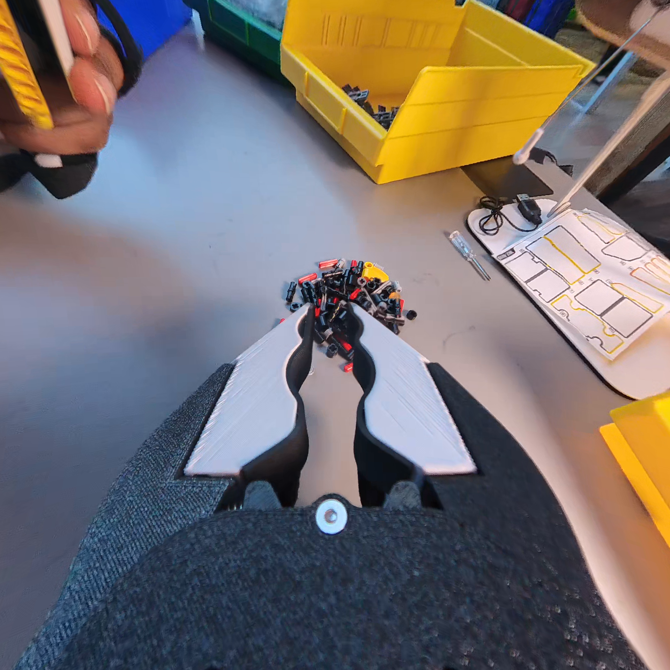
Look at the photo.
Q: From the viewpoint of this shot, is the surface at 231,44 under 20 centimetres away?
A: No.
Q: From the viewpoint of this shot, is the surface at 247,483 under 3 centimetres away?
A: No.
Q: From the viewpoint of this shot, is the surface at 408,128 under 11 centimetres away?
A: No.
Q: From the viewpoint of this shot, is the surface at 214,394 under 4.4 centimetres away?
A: No.
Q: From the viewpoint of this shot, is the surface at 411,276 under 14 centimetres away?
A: No.
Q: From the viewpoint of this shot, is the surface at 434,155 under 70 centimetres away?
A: Yes.
